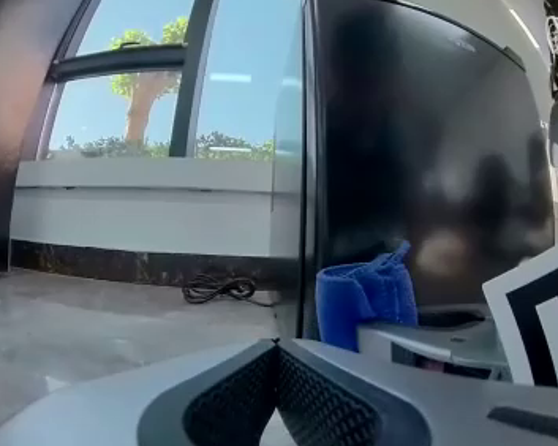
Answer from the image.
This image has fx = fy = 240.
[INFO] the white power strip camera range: White power strip not found
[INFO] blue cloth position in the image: (365, 296)
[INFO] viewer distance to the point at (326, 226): 204 millimeters
